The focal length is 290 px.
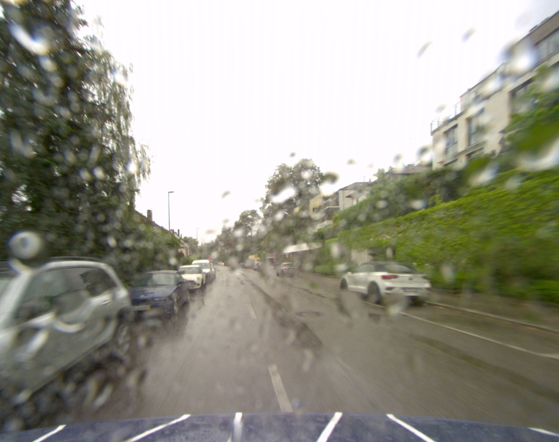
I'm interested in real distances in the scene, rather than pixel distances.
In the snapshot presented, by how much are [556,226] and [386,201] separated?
11.6 m

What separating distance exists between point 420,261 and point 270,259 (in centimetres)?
4855

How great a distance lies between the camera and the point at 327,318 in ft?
27.2

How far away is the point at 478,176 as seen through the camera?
48.0 feet

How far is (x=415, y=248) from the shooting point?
18566 millimetres

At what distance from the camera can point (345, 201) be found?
5838 centimetres

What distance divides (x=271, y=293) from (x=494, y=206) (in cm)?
993

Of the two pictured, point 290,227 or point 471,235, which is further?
point 290,227

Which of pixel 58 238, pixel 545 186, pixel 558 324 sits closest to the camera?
pixel 558 324

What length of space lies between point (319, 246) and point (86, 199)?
27168mm

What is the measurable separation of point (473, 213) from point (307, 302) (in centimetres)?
879

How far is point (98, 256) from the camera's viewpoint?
11368 millimetres

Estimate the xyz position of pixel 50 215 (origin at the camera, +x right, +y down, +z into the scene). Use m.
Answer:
(-8.08, -0.21, 9.48)

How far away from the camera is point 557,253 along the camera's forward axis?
36.1 feet

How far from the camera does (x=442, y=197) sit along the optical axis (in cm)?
1696

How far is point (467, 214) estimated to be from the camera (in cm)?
1495

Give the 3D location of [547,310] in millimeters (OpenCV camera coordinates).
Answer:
(7419, 2619, 9157)

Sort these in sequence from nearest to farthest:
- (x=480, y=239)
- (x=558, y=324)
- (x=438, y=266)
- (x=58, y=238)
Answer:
(x=558, y=324) < (x=58, y=238) < (x=480, y=239) < (x=438, y=266)

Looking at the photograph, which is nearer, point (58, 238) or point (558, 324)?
point (558, 324)

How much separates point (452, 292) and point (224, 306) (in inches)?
369

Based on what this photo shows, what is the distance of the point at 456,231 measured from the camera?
15553 millimetres

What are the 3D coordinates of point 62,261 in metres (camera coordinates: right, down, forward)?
(-7.91, 1.42, 9.64)

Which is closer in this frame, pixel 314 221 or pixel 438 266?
pixel 438 266
